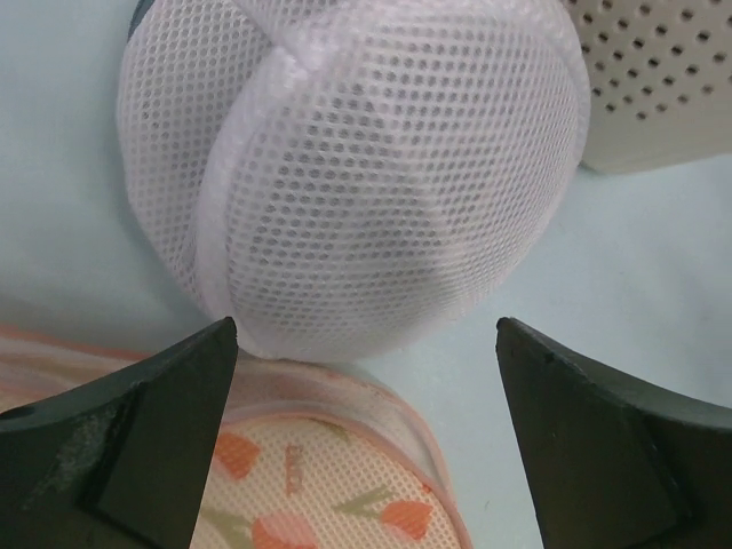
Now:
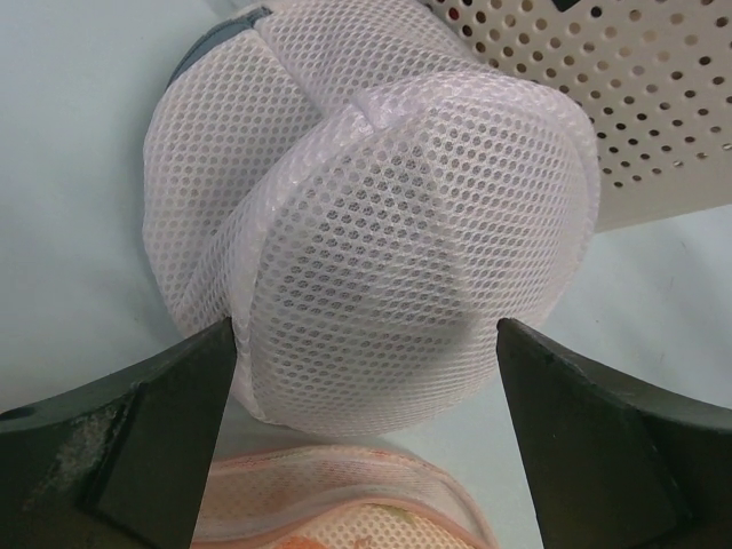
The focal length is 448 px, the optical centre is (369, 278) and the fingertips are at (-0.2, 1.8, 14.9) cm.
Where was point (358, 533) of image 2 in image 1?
[290, 441]
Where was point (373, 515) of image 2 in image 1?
[308, 427]
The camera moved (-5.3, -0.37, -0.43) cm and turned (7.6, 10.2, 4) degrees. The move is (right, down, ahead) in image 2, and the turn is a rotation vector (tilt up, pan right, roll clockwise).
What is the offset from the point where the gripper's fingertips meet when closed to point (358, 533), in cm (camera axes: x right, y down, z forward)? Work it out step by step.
Same point in image 1: (290, 441)
Lens distortion: small
Without the rotation = (290, 441) rotated by (-7.6, -10.2, -4) degrees = (212, 531)
Shift in x = 212 - 358 = -146 px
Pixels from centre = 212 - 369 = -157 px
Depth = (focal length * move right - pixels from centre * move ahead) / shift = (448 * (-5.3) - (-157) * (-0.43)) / (-146) = (-2374.4 - 67.51) / (-146) = -2441.91 / (-146) = 16.7 cm
Right of the camera = (x - centre x) * depth / focal length = (358 - 369) * 16.7 / 448 = -0.4 cm
Down from the camera = (y - centre y) * depth / focal length = (533 - 278) * 16.7 / 448 = 9.5 cm
Offset = (right, down, depth) - fingertips = (-0.4, 9.5, 16.7) - (-0.2, 1.8, 14.9) = (-0.2, 7.7, 1.8) cm
Between the fingers? no
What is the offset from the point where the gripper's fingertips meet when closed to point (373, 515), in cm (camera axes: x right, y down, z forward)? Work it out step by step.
Same point in image 1: (308, 427)
Lens distortion: small
Without the rotation = (308, 427) rotated by (-7.6, -10.2, -4) degrees = (232, 512)
Shift in x = 232 - 373 = -141 px
Pixels from centre = 232 - 369 = -137 px
Depth = (focal length * move right - pixels from centre * move ahead) / shift = (448 * (-5.3) - (-137) * (-0.43)) / (-141) = (-2374.4 - 58.91) / (-141) = -2433.31 / (-141) = 17.3 cm
Right of the camera = (x - centre x) * depth / focal length = (373 - 369) * 17.3 / 448 = 0.2 cm
Down from the camera = (y - centre y) * depth / focal length = (515 - 278) * 17.3 / 448 = 9.2 cm
Offset = (right, down, depth) - fingertips = (0.2, 9.2, 17.3) - (-0.2, 1.8, 14.9) = (0.4, 7.4, 2.4) cm
Between the fingers? no
